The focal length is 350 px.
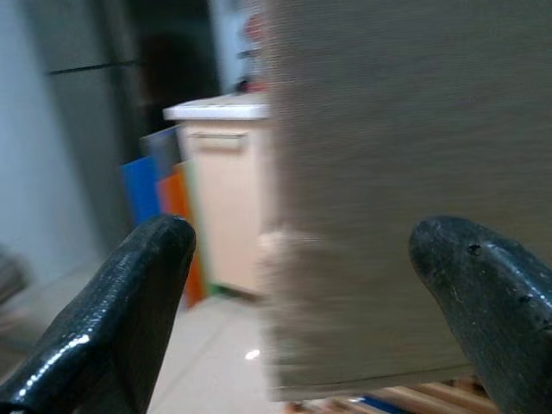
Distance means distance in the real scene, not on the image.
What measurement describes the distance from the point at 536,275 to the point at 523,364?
0.054 feet

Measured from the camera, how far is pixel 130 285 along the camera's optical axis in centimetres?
6.6

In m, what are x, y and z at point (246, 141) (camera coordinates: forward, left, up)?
(0.951, 0.082, 0.167)

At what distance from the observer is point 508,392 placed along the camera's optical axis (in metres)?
0.067

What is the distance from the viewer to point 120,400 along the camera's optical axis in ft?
0.205

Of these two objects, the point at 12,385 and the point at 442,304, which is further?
the point at 442,304

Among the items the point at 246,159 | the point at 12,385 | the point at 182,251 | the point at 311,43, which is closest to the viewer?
the point at 12,385

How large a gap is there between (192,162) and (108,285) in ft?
3.418

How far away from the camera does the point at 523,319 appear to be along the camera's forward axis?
62 millimetres

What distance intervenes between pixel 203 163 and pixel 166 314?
1.005 meters

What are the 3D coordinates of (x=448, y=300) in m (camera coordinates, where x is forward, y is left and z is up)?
(0.087, -0.043, -0.024)

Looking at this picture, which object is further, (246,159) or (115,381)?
(246,159)

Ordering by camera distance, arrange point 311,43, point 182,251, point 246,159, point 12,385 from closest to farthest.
point 12,385, point 182,251, point 311,43, point 246,159

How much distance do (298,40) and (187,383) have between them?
1.007 m

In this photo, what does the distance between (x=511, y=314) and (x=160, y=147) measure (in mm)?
1082

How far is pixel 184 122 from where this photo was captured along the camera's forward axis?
1031mm

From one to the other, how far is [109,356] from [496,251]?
7.7cm

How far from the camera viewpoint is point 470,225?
84 millimetres

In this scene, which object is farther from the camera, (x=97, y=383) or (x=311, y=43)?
(x=311, y=43)

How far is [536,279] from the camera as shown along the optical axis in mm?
64

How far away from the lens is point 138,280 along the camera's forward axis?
68mm

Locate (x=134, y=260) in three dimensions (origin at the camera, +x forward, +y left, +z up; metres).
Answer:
(0.071, 0.029, -0.012)

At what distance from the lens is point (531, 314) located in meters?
0.060
